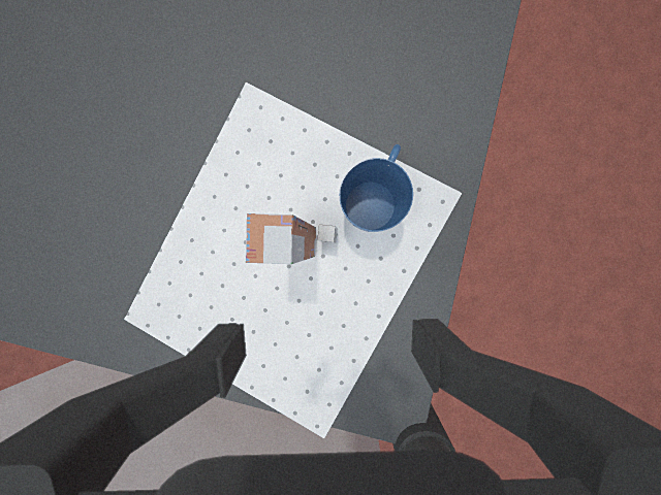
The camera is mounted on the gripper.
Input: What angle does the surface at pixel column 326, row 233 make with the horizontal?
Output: 0°.
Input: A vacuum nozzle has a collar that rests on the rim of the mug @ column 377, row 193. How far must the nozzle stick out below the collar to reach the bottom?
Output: 9cm.
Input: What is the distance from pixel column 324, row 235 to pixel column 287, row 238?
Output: 12cm.
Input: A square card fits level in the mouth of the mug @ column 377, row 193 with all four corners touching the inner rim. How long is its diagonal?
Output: 9cm.
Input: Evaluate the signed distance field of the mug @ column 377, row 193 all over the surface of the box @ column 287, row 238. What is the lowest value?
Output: 5cm.
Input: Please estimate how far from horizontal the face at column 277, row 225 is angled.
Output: 0°.
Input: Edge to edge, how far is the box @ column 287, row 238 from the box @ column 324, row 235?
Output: 1cm.
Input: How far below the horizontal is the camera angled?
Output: 86°.
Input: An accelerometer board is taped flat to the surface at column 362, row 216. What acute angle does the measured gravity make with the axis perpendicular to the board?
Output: 0°.
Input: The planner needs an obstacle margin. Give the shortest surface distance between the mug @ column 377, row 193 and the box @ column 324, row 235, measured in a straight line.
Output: 2cm.
